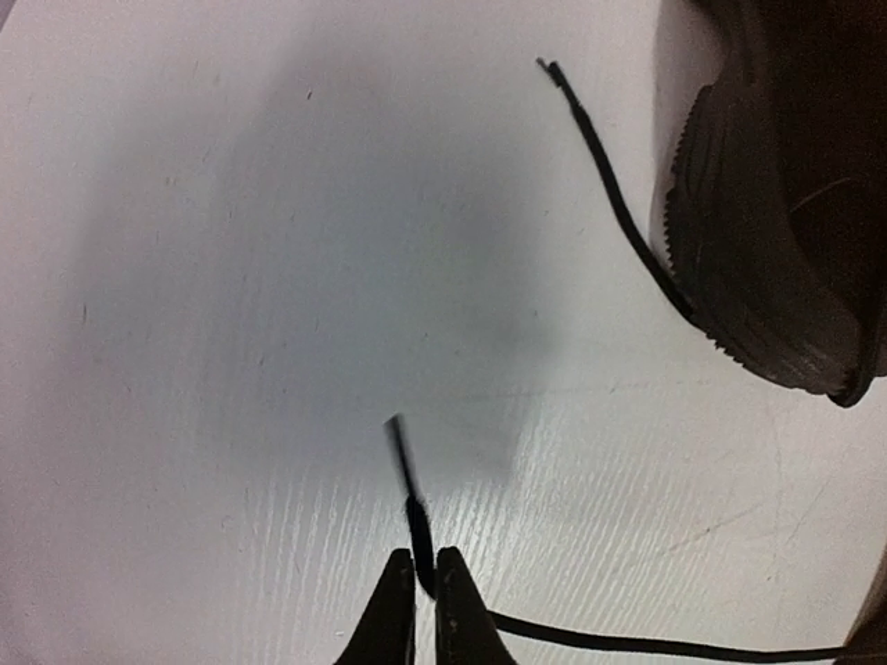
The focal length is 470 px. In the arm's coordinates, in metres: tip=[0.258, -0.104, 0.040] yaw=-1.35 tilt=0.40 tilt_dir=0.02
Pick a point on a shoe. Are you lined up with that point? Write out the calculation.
Shoe: at (778, 200)
Going straight down, the gripper lands at: (419, 481)
Offset right in the image ≈ 0.082 m
Offset up in the image ≈ 0.081 m
Image right, in the arm's axes = (cos(yaw), sin(yaw)) = (cos(-1.35), sin(-1.35)) = (0.219, -0.976)
Image up, in the arm's axes = (-sin(yaw), cos(yaw)) = (0.976, 0.219)
Move = offset right · image right + offset up · image up = 0.082 · (0.219, -0.976) + 0.081 · (0.976, 0.219) = (0.097, -0.062) m
Target = tip + move = (0.258, -0.104) + (0.097, -0.062) = (0.355, -0.166) m
Distance to move = √(0.097² + (-0.062)²) = 0.115 m
Lined up (within 0.02 m)? 0.115 ≥ 0.02, so no
